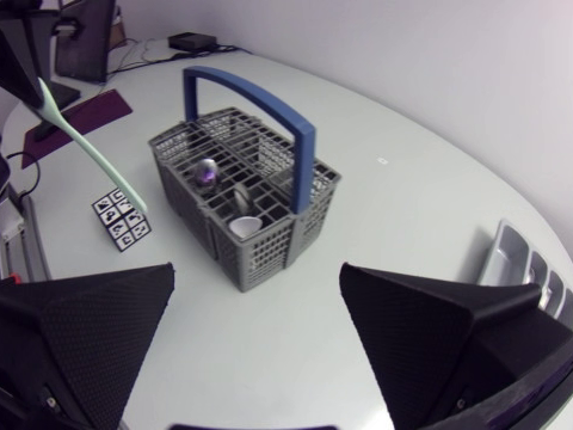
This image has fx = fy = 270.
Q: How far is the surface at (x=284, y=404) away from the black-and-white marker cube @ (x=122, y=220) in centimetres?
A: The distance is about 30.5 centimetres.
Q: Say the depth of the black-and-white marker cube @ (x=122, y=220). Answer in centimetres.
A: I'd say 31.5 centimetres.
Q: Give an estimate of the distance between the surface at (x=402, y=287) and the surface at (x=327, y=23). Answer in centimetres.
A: roughly 86.2 centimetres
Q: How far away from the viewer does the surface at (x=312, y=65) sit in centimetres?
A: 81.3 centimetres, roughly.
